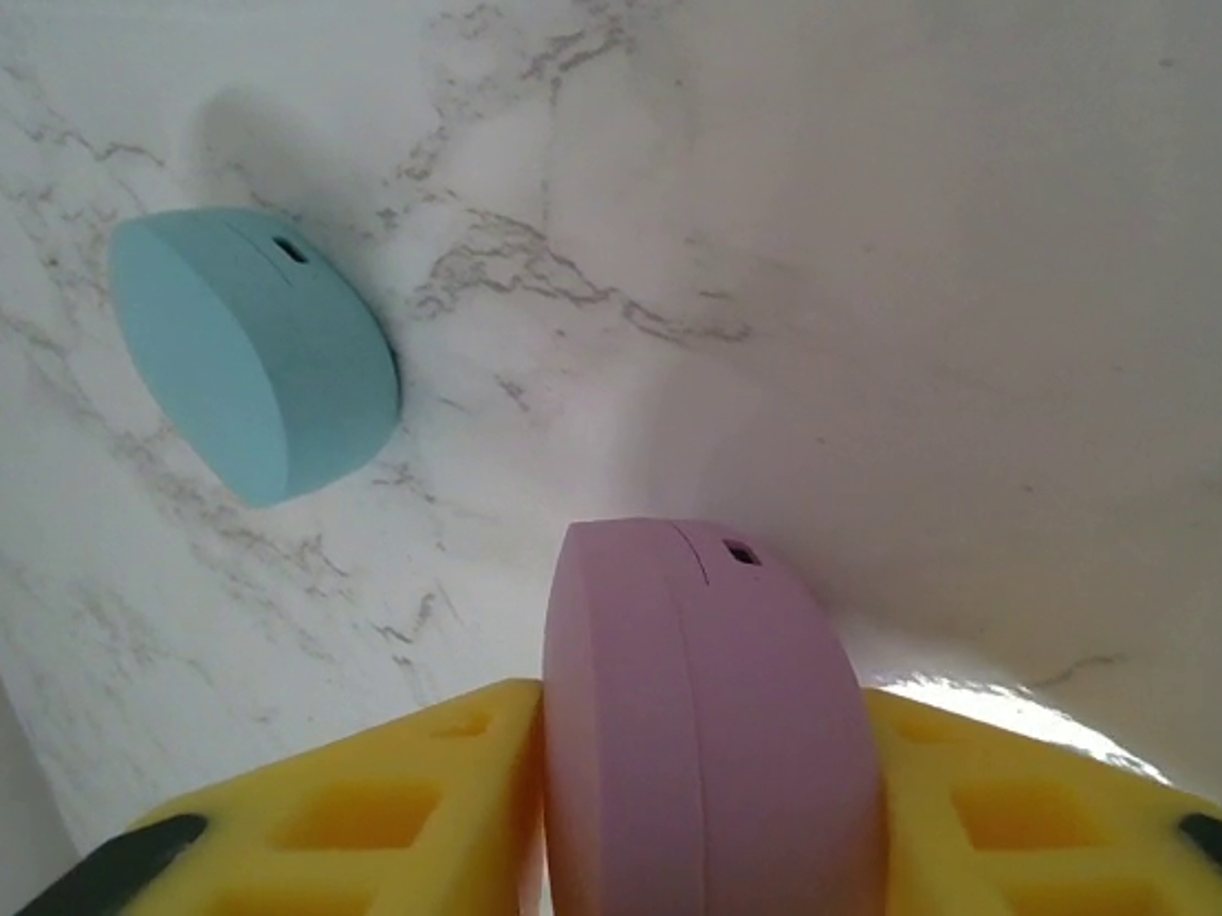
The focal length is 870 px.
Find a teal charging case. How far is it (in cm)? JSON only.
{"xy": [258, 349], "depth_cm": 13.0}
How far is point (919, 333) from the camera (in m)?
0.089
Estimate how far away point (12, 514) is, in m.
0.385
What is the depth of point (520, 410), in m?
0.134
